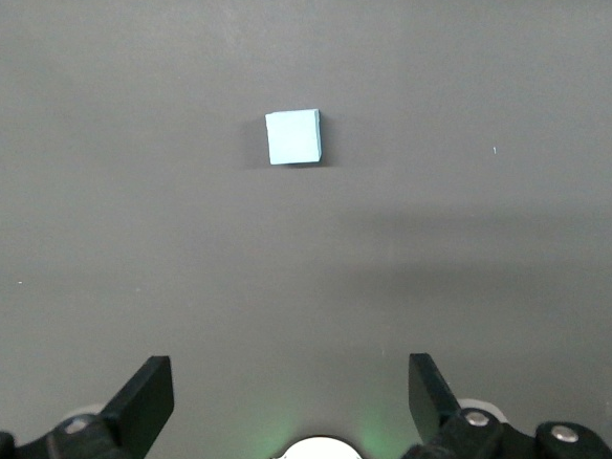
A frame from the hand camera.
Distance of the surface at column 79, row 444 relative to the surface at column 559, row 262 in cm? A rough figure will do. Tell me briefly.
Estimated: 62 cm.

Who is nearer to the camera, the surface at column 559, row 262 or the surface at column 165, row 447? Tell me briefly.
The surface at column 559, row 262, it seems.

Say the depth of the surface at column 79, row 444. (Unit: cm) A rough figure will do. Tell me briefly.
The depth is 10 cm.

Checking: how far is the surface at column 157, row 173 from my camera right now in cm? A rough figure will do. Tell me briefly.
Roughly 57 cm.

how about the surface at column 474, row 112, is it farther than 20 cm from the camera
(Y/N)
Y

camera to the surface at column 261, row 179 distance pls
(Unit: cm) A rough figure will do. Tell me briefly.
About 56 cm.

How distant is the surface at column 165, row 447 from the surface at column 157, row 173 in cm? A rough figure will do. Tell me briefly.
Looks like 48 cm.

